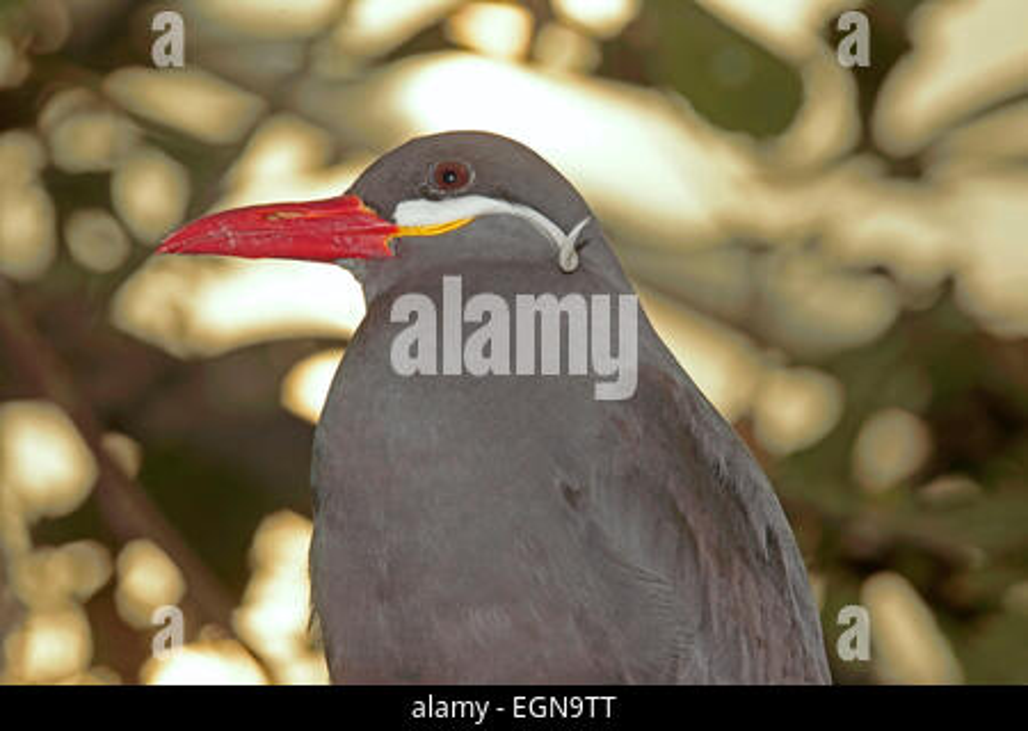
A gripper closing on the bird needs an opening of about twelve centimetres.
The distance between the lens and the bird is fifty centimetres.
